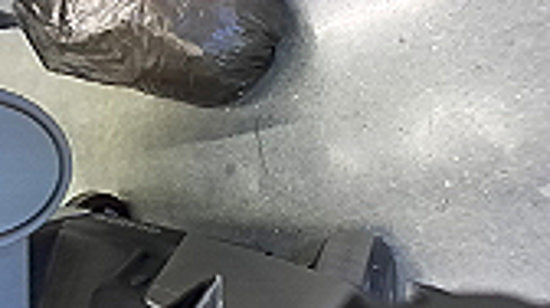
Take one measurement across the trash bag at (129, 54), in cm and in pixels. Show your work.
True size ≈ 31.9 cm
Opposite edges: (40, 54), (273, 54)
Apparent size = 273 - 40 = 233 px
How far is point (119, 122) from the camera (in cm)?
71.7
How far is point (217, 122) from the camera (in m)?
0.548
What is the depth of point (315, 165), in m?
0.447
